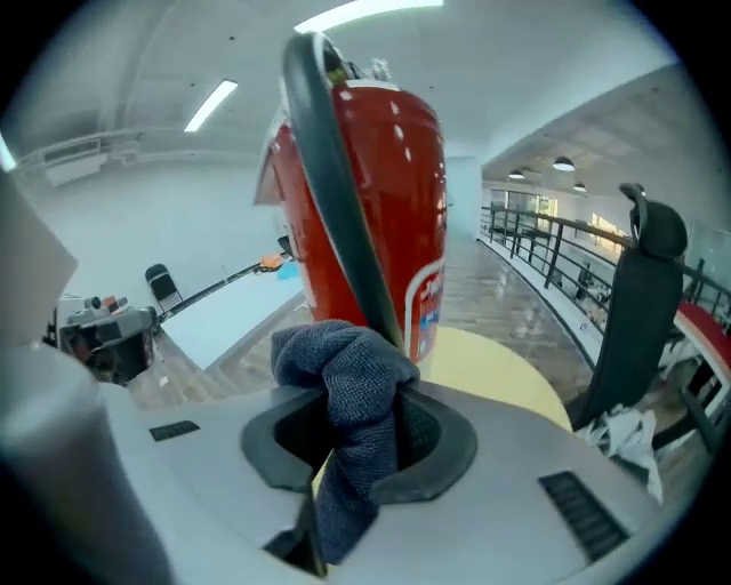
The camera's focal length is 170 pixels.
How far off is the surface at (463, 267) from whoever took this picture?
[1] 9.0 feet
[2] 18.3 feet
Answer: [1] 9.0 feet
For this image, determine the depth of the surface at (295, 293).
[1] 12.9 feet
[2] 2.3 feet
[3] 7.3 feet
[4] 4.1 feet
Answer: [2] 2.3 feet
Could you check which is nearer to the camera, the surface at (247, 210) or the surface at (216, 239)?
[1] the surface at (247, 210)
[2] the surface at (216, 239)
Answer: [2] the surface at (216, 239)
